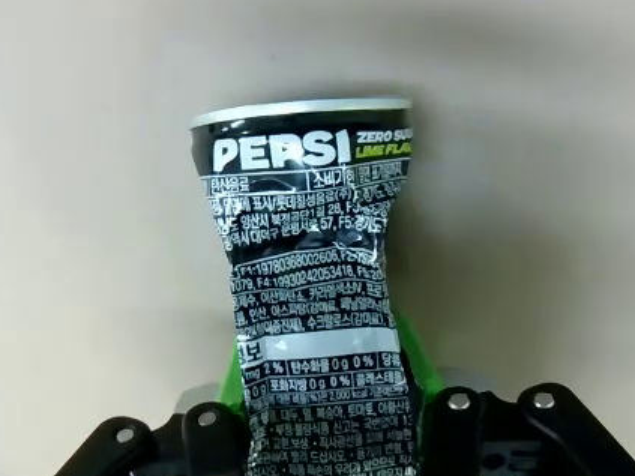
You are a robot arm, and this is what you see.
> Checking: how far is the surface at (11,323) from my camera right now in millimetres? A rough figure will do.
191 mm.
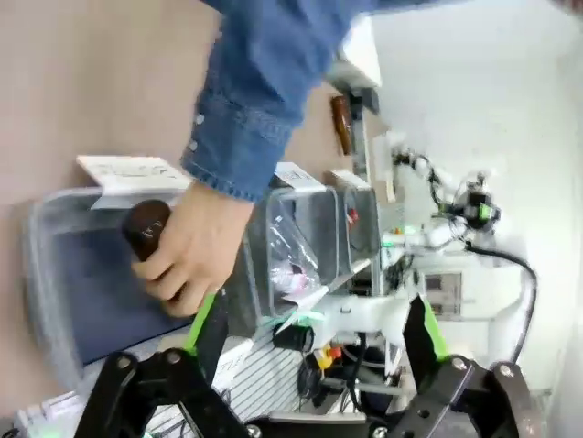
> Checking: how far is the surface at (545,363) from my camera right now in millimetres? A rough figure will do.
2614 mm.
